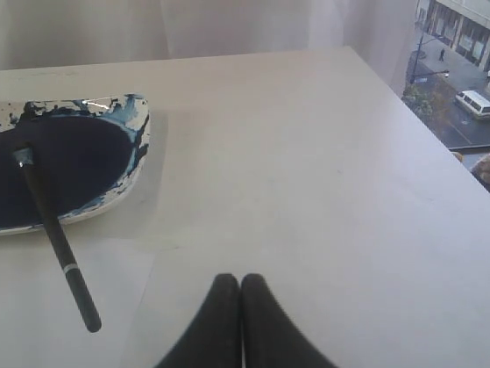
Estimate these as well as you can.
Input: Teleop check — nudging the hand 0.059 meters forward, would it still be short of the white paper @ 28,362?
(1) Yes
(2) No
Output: (1) Yes
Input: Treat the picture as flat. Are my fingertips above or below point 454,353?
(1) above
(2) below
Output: (1) above
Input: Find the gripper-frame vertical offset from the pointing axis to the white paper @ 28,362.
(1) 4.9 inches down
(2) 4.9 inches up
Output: (1) 4.9 inches down
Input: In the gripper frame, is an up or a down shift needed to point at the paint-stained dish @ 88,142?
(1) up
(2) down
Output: (2) down
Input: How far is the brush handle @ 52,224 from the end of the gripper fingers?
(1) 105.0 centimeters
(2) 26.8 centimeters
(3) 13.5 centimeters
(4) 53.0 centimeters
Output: (2) 26.8 centimeters
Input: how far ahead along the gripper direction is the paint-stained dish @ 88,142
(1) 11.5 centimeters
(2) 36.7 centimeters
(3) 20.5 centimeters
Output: (2) 36.7 centimeters
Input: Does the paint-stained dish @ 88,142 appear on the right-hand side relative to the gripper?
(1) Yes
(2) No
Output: (2) No
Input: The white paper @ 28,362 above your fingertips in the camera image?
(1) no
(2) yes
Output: (1) no
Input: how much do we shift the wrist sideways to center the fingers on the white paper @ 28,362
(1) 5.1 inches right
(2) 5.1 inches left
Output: (2) 5.1 inches left
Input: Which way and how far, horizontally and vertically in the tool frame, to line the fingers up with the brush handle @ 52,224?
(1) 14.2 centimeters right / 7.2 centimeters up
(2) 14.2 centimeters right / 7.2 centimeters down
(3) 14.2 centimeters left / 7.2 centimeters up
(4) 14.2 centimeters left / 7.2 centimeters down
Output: (4) 14.2 centimeters left / 7.2 centimeters down
